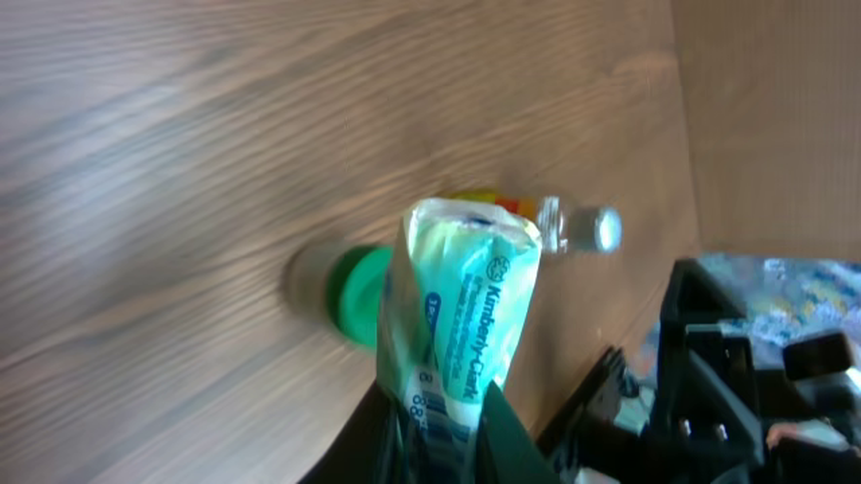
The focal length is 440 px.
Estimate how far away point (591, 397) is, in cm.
56.2
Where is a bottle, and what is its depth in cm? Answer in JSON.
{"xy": [579, 227], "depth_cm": 30.3}
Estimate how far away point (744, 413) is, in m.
0.294
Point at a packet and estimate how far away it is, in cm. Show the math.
Location: (467, 246)
Edge pixels: (379, 324), (512, 357)
Size in the image = √((512 - 379)² + (357 - 324)²) = 137 px
True size ≈ 2.5 cm
Depth = focal length · true size / size in the image = 440 · 2.5 / 137 = 8.0 cm
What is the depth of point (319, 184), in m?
0.326
